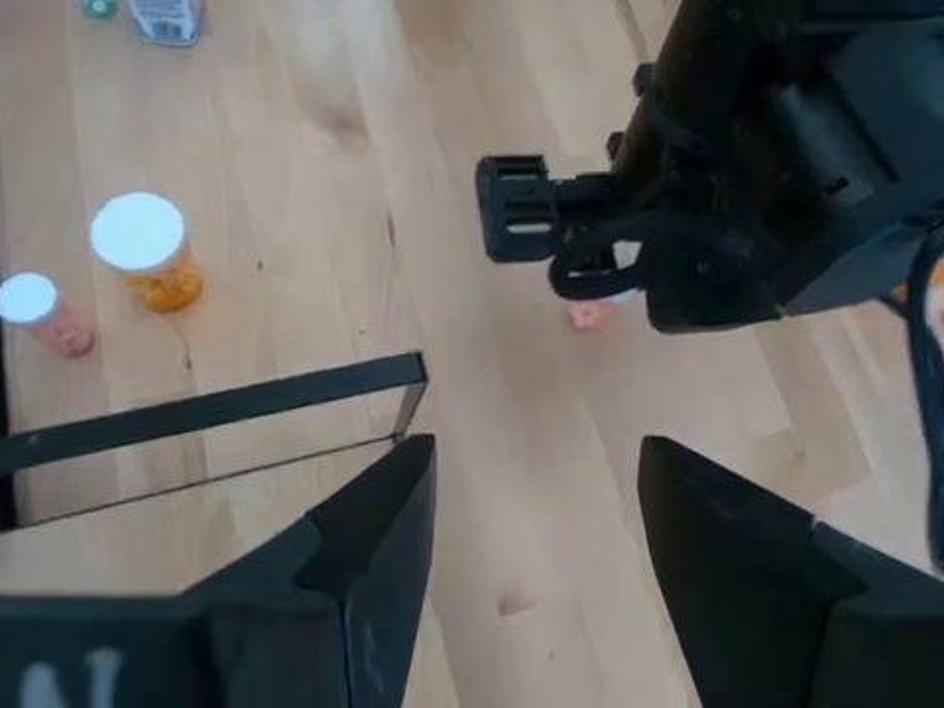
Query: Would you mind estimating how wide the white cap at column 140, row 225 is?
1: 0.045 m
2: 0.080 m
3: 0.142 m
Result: 1: 0.045 m
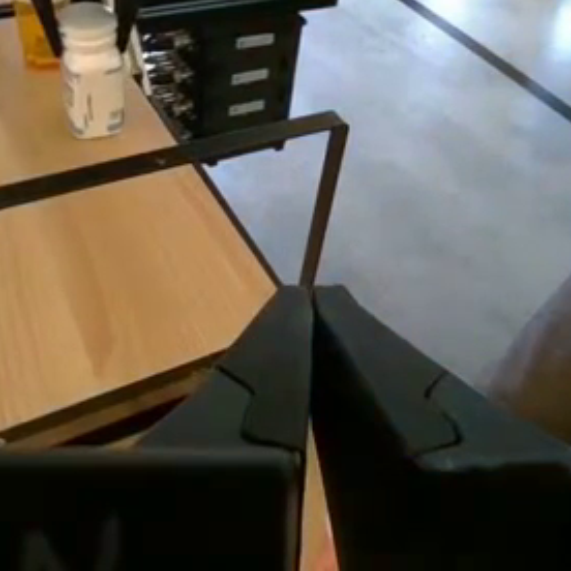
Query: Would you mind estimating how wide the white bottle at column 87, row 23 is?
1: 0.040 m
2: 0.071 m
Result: 1: 0.040 m
